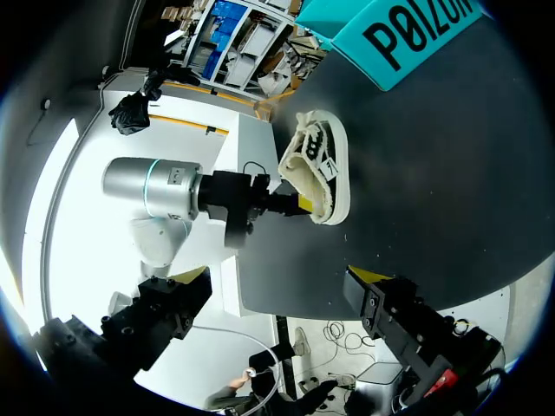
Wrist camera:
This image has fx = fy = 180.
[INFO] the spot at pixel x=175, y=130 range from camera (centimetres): 164
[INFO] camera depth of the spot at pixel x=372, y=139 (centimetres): 29
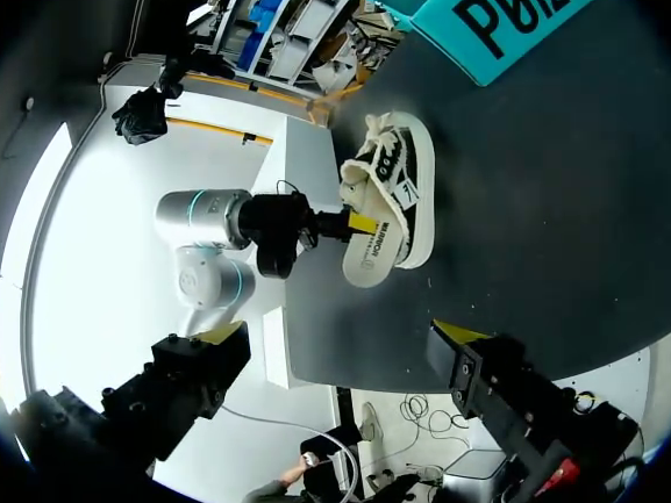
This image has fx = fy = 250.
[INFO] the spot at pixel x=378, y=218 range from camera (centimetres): 32
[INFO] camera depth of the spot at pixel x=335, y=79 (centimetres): 202
